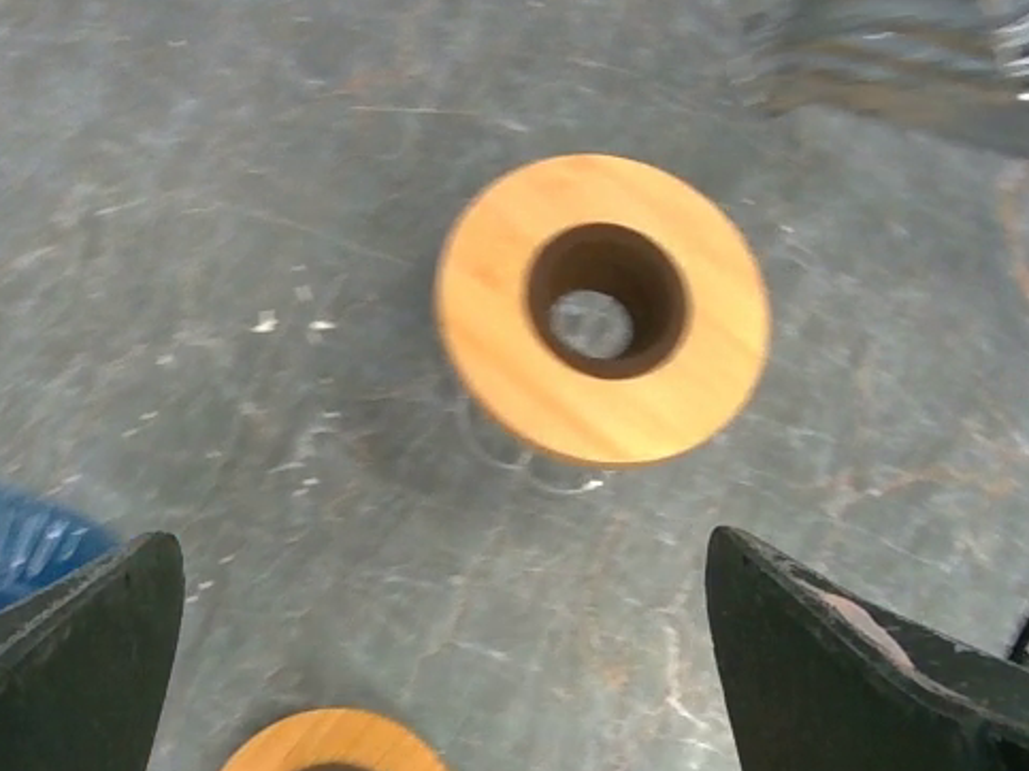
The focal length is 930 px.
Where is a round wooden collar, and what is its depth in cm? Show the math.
Position in the image: (584, 224)
Opposite edges: (484, 191), (720, 427)
Size in pixels = √((720 − 484)² + (427 − 191)²) = 334 px
Physical size ≈ 12.0 cm
Depth = focal length × physical size ÷ size in pixels = 930 × 12.0 ÷ 334 = 33.4 cm
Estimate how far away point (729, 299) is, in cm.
33.5
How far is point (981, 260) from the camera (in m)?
0.47
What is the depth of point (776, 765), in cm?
11.5
